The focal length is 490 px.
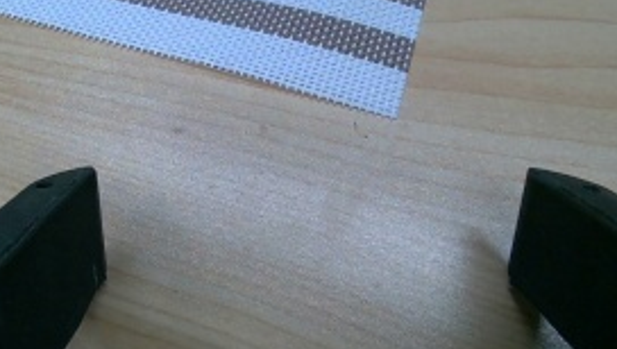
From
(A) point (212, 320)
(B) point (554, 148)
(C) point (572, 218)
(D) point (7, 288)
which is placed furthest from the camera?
(B) point (554, 148)

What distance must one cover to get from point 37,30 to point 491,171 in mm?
122

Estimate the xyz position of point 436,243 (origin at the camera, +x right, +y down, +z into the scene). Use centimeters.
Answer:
(2.7, 1.5, 10.8)

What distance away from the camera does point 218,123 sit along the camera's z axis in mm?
118

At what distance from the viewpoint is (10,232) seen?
6.1 cm

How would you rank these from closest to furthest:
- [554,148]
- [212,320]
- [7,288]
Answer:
[7,288] → [212,320] → [554,148]

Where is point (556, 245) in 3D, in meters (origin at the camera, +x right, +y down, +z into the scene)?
(0.038, 0.011, 0.081)

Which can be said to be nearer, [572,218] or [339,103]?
[572,218]

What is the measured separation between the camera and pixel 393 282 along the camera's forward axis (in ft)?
0.341

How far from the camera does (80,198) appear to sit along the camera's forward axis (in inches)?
2.97

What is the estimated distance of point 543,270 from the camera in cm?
8.5

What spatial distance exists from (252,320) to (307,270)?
0.59 inches

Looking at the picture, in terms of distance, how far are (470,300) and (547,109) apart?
2.11 inches

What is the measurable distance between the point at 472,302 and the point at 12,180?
10.4 cm

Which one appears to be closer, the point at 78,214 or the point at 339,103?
the point at 78,214

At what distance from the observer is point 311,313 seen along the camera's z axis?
100mm

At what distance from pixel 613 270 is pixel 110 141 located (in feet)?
0.328

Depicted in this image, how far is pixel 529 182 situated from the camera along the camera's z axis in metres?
0.086

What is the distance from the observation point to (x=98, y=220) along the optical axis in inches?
3.26

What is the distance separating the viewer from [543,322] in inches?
4.05

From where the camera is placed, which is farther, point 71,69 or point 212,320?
point 71,69

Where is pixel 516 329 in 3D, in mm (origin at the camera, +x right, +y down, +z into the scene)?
(40, 30, 102)

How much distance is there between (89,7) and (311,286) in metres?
0.097
